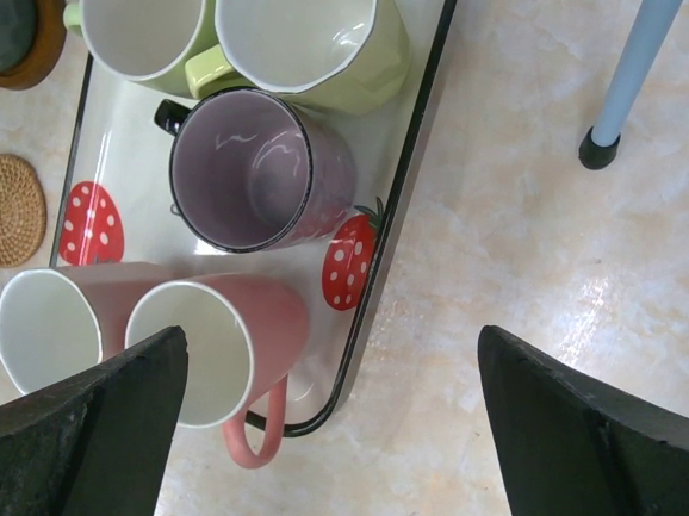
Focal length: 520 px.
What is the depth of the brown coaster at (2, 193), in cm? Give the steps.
Real size ~ 9.9 cm
Edge pixels: (4, 155), (4, 267)
Size in the image = 267 - 155 = 112 px
Depth = focal length * real size / size in the image = 520 * 9.9 / 112 = 46.0 cm
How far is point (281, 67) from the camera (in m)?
0.267
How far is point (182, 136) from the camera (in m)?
0.289
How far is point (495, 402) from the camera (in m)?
0.133
